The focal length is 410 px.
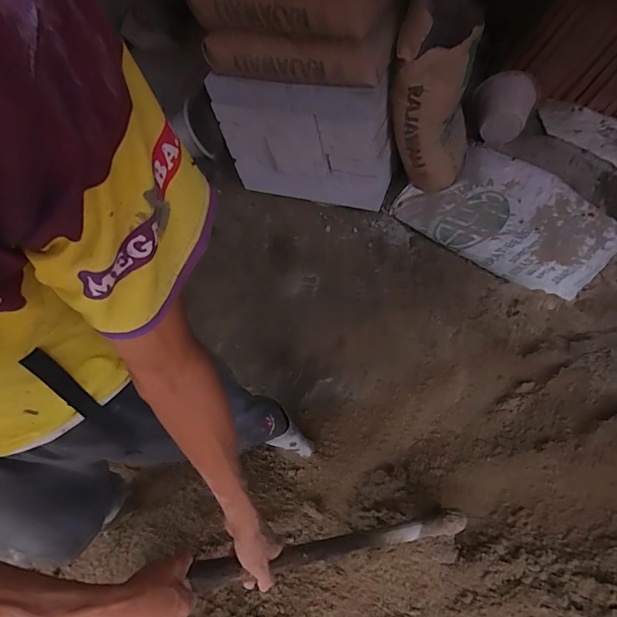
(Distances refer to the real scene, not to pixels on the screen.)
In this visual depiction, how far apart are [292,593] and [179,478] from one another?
476 mm

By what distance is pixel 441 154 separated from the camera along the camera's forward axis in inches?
57.46

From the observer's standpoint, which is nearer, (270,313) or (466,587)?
(466,587)

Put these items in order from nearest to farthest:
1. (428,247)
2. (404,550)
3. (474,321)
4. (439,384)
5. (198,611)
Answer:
(198,611), (404,550), (439,384), (474,321), (428,247)

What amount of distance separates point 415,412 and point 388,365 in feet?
0.603

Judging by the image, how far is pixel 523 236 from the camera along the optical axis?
143.1cm

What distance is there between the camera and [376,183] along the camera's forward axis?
1.538 metres

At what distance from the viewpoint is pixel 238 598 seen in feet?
2.904

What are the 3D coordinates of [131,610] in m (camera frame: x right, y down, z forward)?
(-0.197, 0.338, 0.425)

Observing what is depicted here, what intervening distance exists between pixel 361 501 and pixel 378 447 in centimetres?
17.8

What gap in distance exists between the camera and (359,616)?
948 millimetres

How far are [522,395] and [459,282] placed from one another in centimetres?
47.6

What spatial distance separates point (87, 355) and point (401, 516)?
0.861 meters

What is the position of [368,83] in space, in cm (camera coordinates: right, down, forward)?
(18.0, -65.2, 126.3)

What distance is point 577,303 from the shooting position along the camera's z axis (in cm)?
144.9

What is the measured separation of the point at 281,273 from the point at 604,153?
1389mm

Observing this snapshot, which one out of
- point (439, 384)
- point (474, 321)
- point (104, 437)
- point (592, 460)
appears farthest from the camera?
point (474, 321)

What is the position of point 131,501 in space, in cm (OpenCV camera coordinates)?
(-53.4, 58.9, 118.4)

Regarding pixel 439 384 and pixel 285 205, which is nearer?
pixel 439 384

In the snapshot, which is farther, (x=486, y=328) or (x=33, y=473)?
(x=486, y=328)

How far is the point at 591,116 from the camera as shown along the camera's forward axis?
1754 millimetres

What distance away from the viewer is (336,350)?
1.405 m

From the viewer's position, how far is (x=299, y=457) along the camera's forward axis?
1.239 metres
